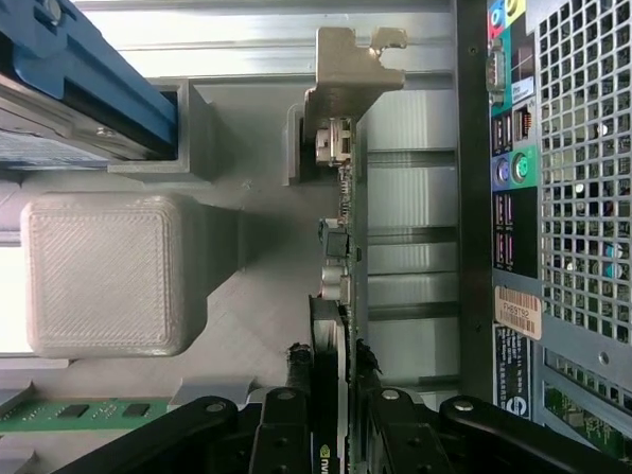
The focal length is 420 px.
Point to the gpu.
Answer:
(339, 255)

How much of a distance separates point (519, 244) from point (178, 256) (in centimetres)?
15.5

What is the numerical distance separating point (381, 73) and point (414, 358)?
159mm

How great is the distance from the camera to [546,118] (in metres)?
0.157

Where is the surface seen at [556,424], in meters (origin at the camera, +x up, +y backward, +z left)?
(-0.088, -0.195, -0.113)

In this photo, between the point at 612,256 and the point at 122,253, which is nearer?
the point at 122,253

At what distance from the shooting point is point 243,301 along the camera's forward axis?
8.34 inches

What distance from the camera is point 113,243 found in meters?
0.068

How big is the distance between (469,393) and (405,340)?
0.040 meters

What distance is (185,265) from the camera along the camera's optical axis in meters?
0.072

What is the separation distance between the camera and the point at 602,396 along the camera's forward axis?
0.158 metres

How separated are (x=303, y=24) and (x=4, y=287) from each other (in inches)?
7.54

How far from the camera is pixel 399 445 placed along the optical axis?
8.1 cm

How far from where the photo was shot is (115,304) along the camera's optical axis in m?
0.069

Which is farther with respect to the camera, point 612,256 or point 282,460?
point 612,256

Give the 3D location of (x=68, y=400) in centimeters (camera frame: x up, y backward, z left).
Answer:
(-8.2, -20.6, 12.4)

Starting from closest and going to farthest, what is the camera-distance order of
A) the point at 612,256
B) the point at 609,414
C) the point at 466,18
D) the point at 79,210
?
1. the point at 79,210
2. the point at 612,256
3. the point at 609,414
4. the point at 466,18

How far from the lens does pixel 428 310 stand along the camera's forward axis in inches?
8.69
